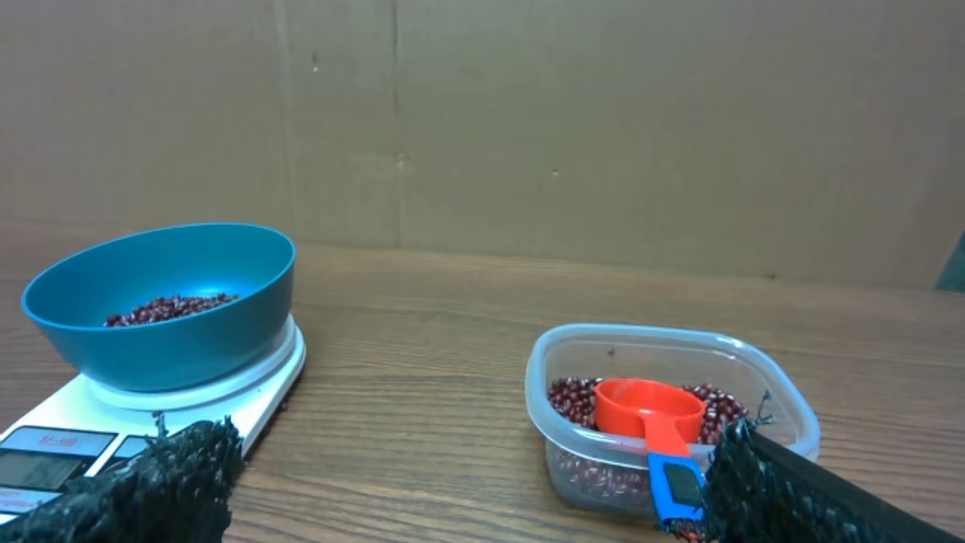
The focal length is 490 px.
Does the light blue bowl near (x=192, y=258) appear on the left or right relative to the tool tip?
left

Along the approach direction, how far must the gripper still advance to reach the orange-red scoop near (x=628, y=414)? I need it in cm. Digits only.
14.9

Is the white scale near (x=82, y=432) inside 15 cm of the manipulator's finger tips? Answer yes or no.
no

Is the light blue bowl near (x=192, y=258) still farther away than 20 cm along the line the tool tip is pointing? Answer yes or no.
yes

